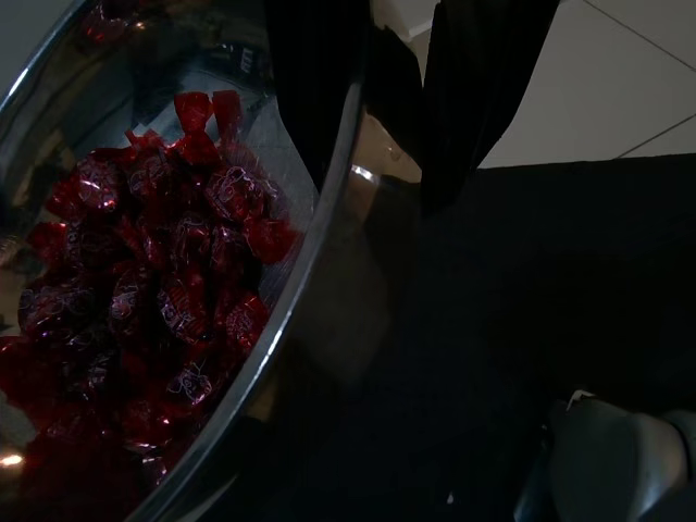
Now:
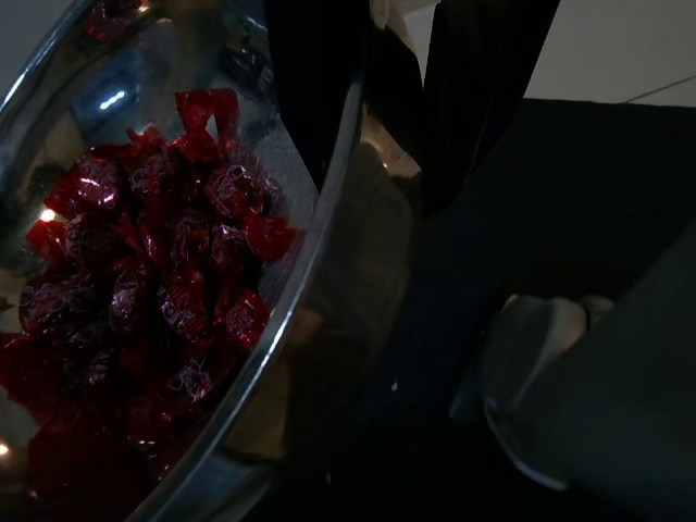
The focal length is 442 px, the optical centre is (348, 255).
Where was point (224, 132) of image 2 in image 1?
moved
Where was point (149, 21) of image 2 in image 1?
moved
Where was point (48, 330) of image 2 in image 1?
moved
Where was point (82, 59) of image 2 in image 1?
moved
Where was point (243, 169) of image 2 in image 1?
moved
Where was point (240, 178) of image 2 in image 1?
moved
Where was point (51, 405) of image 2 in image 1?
moved
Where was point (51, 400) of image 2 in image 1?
moved
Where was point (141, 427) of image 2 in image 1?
moved
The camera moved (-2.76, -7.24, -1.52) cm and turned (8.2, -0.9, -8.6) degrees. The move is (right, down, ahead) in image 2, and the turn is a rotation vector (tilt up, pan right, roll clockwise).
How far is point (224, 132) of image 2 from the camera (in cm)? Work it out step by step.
In image 1: it moved, so can't triangulate
Estimated depth ≈ 16.1 cm
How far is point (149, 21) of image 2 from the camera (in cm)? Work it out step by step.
In image 1: it moved, so can't triangulate
Estimated depth ≈ 17.7 cm
